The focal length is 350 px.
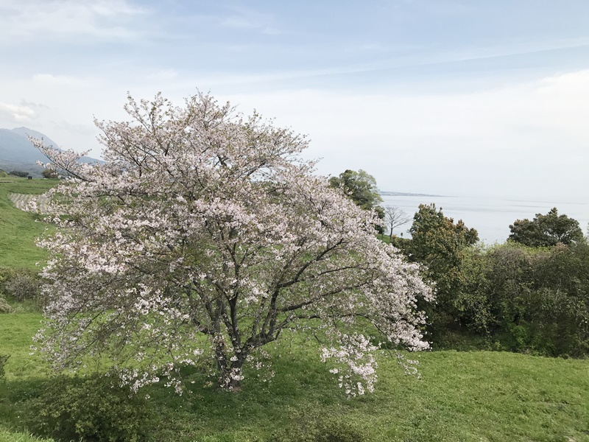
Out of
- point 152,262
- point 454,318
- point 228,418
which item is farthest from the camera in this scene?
point 454,318

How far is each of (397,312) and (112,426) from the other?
35.6ft

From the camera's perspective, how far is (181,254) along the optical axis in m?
10.8

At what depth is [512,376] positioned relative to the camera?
18.2 meters

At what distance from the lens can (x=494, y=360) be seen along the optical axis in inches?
807

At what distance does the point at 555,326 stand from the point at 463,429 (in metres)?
14.2

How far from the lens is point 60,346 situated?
1237 cm

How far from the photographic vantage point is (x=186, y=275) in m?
11.4

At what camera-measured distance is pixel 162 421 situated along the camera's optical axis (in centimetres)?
1245

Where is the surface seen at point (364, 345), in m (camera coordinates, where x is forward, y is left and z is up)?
(12.77, -2.57, -4.53)

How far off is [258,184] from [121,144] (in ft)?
17.7

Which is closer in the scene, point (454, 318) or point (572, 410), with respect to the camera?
point (572, 410)

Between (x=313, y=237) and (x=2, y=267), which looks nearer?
(x=313, y=237)

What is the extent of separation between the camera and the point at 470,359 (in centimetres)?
2064

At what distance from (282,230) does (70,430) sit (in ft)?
29.3

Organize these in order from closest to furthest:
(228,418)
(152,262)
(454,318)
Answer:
(152,262), (228,418), (454,318)

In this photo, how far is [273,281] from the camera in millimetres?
13438

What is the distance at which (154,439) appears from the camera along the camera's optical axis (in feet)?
37.4

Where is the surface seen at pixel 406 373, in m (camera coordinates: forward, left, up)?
(16.45, -5.28, -7.18)

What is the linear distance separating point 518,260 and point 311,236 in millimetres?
21603

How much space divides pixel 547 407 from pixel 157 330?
54.1ft

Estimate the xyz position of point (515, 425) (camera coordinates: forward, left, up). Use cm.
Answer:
(1365, -860, -797)
